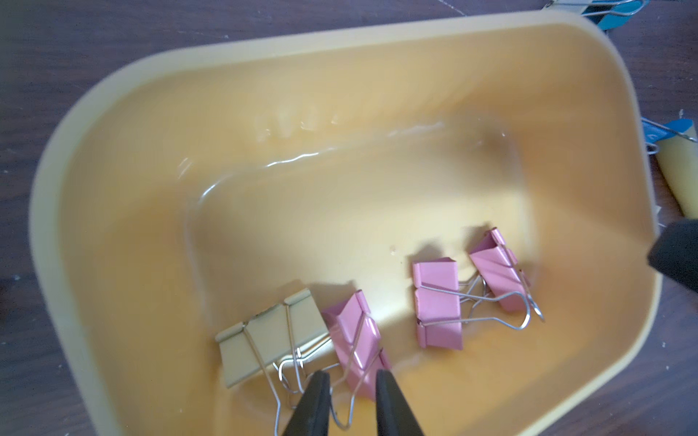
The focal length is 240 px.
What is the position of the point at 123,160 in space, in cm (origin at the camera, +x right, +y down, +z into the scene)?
(-6.8, -2.1, 7.4)

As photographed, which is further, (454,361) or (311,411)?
(454,361)

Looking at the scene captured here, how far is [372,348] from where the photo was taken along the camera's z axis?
13.9cm

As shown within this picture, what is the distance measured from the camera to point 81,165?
2.47 inches

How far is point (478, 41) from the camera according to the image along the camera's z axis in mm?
100

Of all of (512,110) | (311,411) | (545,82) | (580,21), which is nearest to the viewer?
(311,411)

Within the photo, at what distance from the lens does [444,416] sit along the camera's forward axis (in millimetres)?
123

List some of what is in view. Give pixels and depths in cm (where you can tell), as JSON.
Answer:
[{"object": "yellow clip", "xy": [272, 335], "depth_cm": 12.8}, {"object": "pink clip", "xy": [355, 340], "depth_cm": 13.3}, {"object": "storage box", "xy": [132, 226]}]

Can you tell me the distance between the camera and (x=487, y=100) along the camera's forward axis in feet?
0.524

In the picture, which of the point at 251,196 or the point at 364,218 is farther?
the point at 364,218

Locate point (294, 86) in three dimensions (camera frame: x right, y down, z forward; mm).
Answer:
(-20, -51, 90)

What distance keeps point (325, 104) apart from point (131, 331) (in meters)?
0.106

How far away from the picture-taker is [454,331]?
156mm

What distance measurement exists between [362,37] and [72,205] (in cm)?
9.4

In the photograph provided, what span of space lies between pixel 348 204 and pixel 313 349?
8.2cm

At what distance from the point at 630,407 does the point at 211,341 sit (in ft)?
1.233

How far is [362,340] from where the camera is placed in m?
0.136

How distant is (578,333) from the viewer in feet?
0.485
